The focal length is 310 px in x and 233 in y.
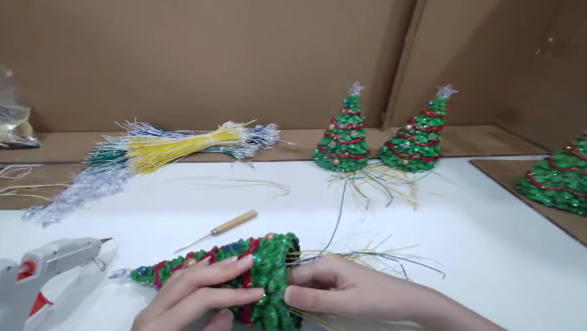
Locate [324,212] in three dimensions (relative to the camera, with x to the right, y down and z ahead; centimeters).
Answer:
(4.1, 8.5, 45.9)

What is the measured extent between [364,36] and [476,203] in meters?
0.45

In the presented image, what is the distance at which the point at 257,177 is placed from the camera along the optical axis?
0.54 metres

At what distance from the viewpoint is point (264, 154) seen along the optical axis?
23.52 inches

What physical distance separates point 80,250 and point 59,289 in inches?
2.67

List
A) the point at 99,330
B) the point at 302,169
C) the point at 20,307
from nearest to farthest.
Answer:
the point at 20,307, the point at 99,330, the point at 302,169

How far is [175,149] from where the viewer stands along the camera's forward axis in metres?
0.55

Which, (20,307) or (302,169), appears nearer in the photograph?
(20,307)

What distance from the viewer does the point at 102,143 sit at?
1.873 ft

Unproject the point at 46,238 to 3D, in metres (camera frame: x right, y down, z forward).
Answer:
(-0.310, 0.121, 0.368)

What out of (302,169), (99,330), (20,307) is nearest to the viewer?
(20,307)

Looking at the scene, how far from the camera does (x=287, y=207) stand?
18.22 inches

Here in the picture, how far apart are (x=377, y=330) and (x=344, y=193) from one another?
239mm

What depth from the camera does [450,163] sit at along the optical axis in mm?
615

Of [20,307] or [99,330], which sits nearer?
[20,307]

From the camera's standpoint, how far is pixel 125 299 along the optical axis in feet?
1.02

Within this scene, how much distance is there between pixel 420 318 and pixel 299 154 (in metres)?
0.40

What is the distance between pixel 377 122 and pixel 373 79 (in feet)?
0.43

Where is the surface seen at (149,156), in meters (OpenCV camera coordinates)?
(-0.259, -0.022, 0.532)

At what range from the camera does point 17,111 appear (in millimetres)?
580

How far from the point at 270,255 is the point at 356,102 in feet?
1.19

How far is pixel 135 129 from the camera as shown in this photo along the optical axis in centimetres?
63.6
